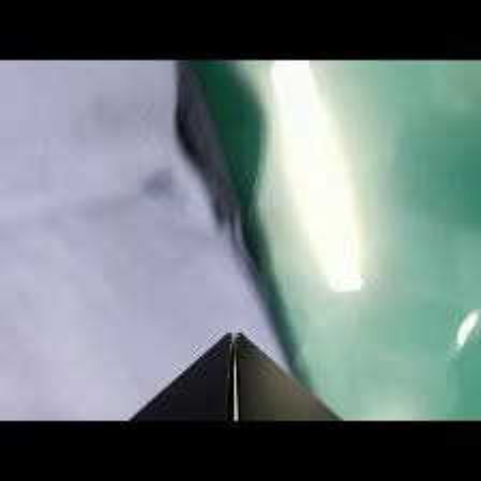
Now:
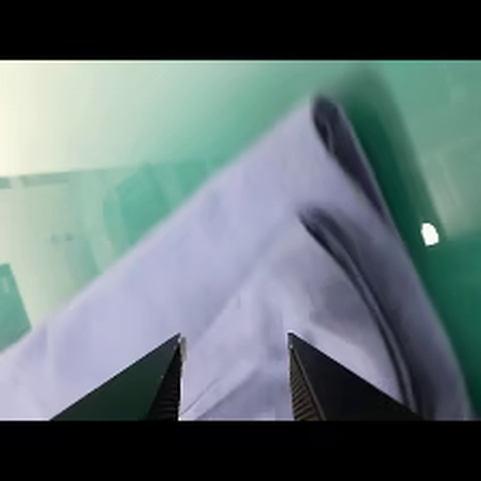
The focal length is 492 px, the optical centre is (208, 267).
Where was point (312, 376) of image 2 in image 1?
on the gripper
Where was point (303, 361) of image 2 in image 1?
on the gripper
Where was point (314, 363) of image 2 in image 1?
on the gripper
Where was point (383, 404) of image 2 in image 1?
on the gripper
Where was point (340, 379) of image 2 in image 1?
on the gripper
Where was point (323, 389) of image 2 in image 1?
on the gripper
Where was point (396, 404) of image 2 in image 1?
on the gripper
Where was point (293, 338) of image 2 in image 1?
on the gripper
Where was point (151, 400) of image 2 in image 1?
on the gripper
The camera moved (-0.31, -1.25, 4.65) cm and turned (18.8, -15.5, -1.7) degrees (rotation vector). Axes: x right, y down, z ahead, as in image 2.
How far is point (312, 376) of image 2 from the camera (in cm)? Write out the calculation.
Match in image 1: it moves with the camera, so can't triangulate
Estimated depth ≈ 15.4 cm
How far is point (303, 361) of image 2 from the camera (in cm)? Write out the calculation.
Match in image 1: it moves with the camera, so can't triangulate
Estimated depth ≈ 16.5 cm
